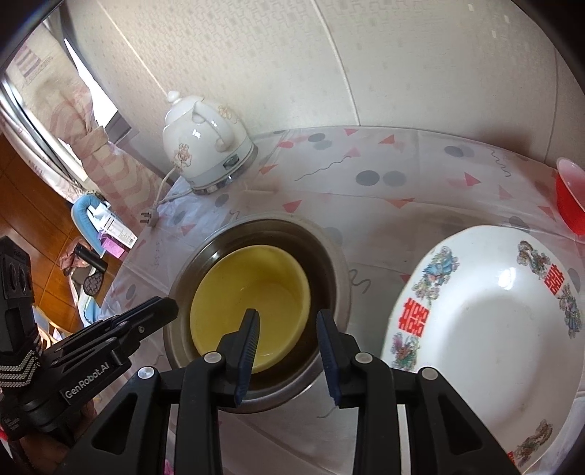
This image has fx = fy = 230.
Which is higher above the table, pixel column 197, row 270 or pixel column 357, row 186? pixel column 197, row 270
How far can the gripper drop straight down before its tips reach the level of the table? ~2.7in
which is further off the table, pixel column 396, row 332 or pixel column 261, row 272 pixel column 396, row 332
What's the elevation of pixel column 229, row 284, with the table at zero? ~1.5in
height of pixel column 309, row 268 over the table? ~1.6in
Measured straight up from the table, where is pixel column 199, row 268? ~1.8in
